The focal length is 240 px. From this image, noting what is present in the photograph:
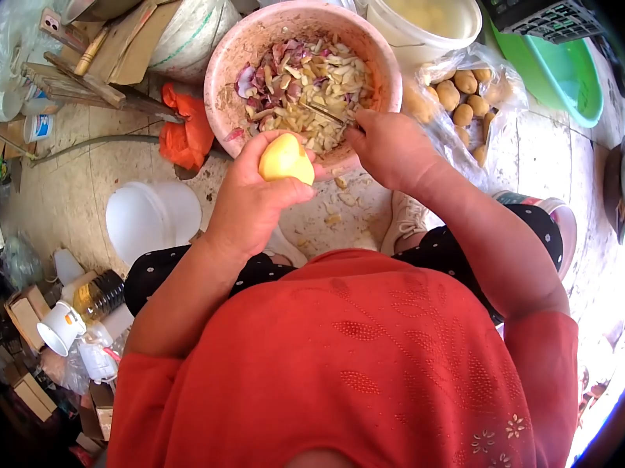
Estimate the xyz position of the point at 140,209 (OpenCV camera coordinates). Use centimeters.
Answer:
(-40.2, -5.5, 45.7)

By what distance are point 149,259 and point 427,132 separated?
61.2 centimetres

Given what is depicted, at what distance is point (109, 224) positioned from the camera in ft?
1.57

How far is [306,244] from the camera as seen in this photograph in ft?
2.19

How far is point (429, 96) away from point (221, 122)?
46.2 centimetres

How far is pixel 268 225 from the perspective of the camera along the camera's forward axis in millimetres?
202

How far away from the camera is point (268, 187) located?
0.19 m

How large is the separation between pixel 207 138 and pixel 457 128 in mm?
653

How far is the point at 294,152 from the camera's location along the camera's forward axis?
20.8 centimetres

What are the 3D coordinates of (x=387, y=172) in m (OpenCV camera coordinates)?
(0.075, -0.061, 0.227)

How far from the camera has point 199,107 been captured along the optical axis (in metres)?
0.53

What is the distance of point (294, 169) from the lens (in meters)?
0.21

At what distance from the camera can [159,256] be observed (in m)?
0.31

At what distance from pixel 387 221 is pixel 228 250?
20.58 inches

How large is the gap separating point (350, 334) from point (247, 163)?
6.59 inches

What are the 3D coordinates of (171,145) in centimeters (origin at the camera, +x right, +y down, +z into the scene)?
(-40.7, -25.7, 57.8)

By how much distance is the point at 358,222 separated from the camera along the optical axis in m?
0.65
